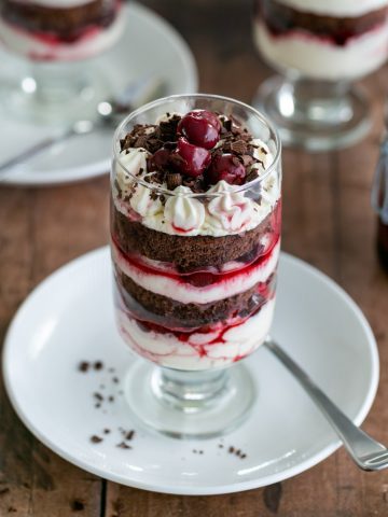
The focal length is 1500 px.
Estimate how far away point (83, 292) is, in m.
0.815
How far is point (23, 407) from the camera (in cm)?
73.1
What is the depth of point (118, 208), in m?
0.681
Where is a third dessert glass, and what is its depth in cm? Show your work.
Position in the image: (195, 256)
Edges: (189, 434), (198, 95)
Size in pixels = √((198 − 189)² + (434 − 95)²) = 339 px
Real size ≈ 15.4 cm
Distance from the camera = focal length × real size / size in pixels = 1500 × 15.4 / 339 = 68.1 cm
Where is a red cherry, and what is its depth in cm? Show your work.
Position in the image: (201, 128)
Edges: (180, 121), (219, 136)
Size in pixels = √((219 − 180)² + (136 − 121)²) = 42 px
Real size ≈ 1.9 cm
Distance from the camera = focal length × real size / size in pixels = 1500 × 1.9 / 42 = 67.9 cm
